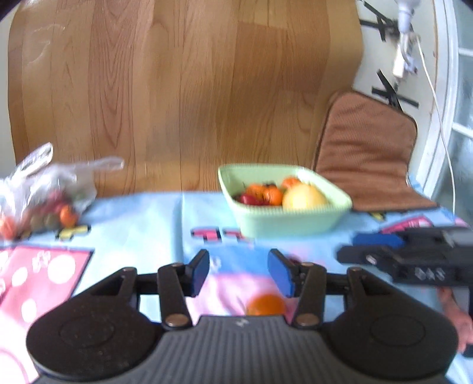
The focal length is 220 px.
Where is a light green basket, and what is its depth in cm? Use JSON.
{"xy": [283, 227], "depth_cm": 26.2}
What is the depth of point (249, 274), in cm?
22.0
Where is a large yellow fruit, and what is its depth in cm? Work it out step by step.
Location: (304, 198)
Opposite edges: (283, 196), (324, 196)
Apparent span = 324 - 283 = 41 px
Real span ≈ 5.6 cm
Depth = focal length × real span / apparent span = 220 × 5.6 / 41 = 30.0 cm
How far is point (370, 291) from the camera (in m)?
0.07
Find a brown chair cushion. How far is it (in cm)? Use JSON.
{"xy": [369, 154], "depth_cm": 47.4}
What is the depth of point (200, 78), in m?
0.33
